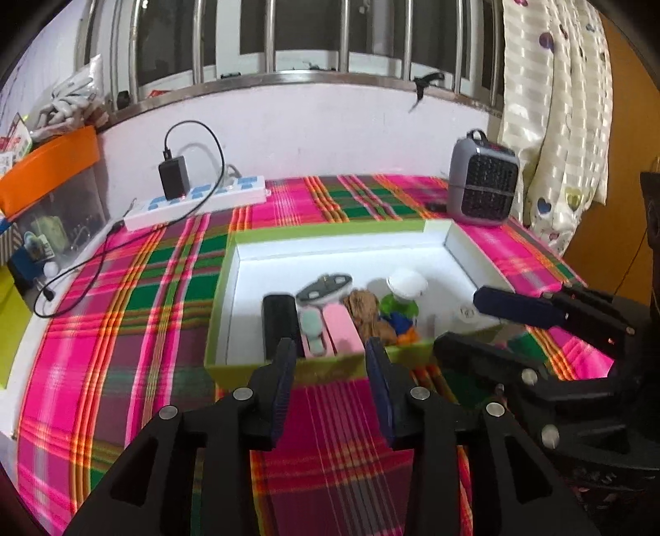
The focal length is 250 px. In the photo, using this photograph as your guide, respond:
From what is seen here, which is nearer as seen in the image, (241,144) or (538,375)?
(538,375)

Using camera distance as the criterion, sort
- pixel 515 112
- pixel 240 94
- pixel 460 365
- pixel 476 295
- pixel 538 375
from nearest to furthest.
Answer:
pixel 538 375 < pixel 460 365 < pixel 476 295 < pixel 240 94 < pixel 515 112

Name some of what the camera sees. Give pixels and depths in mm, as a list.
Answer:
- green-rimmed white box (330, 231): 247 mm
- black bar (279, 322): 172 mm
- black charger (175, 178): 325 mm
- pink case (338, 334): 161 mm
- grey heater (483, 190): 297 mm

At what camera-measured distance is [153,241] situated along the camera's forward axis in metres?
0.30

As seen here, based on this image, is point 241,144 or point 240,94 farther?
point 241,144

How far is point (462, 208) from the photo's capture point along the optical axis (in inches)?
12.56

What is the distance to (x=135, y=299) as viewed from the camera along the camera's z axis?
0.688ft

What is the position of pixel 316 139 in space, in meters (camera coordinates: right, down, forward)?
(-0.025, -0.273, 0.439)

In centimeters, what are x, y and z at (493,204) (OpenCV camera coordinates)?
(24.3, -11.2, 30.7)

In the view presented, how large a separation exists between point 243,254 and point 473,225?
1.077 ft

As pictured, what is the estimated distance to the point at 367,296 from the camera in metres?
0.18

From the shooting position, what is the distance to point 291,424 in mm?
136

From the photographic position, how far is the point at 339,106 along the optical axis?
1.329 ft

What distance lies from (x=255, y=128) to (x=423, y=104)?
355 millimetres

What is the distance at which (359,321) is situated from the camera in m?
0.17

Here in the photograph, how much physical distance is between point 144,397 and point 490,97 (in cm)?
85.3

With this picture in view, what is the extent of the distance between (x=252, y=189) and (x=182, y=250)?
0.483 ft

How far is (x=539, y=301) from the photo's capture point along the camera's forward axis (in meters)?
0.10
